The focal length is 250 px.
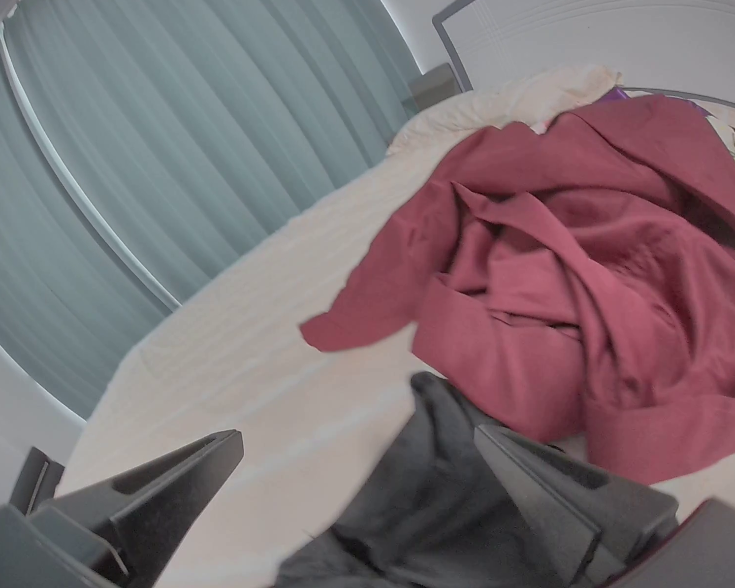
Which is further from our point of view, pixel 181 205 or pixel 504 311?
pixel 181 205

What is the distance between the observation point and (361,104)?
3.698ft

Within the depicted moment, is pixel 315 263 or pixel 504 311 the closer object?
pixel 504 311

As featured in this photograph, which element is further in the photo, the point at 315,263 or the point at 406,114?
the point at 406,114

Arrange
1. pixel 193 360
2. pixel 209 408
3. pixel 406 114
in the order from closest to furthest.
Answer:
pixel 209 408, pixel 193 360, pixel 406 114

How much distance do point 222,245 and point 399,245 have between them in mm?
1201

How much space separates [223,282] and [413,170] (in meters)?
0.65

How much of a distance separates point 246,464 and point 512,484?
0.21 m

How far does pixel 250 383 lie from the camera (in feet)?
0.88

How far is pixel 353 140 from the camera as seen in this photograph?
118.5 centimetres

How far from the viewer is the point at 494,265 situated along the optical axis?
13.1cm

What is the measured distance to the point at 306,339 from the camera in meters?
0.23

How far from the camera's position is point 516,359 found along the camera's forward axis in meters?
0.11

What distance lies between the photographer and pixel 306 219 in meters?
0.77

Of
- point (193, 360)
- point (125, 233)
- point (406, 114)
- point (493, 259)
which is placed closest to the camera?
point (493, 259)

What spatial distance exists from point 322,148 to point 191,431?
125.4 cm

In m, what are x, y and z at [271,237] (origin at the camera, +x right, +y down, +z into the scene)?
(-0.339, -0.205, 0.862)

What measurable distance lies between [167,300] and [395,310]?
4.813ft

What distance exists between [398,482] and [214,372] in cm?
32.8

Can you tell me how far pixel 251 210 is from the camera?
1148 millimetres

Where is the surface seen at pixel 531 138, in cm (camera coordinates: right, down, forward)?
(13.3, -12.5, 16.6)

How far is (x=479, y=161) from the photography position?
195 mm

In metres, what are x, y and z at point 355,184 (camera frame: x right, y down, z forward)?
(-0.038, -0.366, 0.816)
